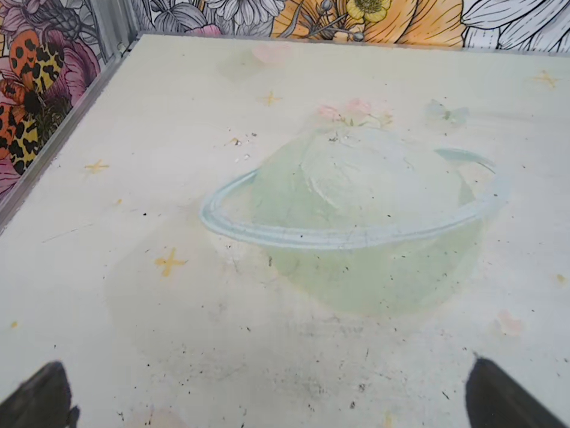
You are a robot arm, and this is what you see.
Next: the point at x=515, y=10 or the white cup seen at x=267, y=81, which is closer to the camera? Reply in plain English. This photo doesn't show any white cup.
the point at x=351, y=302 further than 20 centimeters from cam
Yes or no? Yes
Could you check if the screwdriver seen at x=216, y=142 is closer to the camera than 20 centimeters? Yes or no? I don't see any screwdriver in this image.
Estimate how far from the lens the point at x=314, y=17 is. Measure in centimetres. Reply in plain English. Somewhere near 53.9 centimeters.
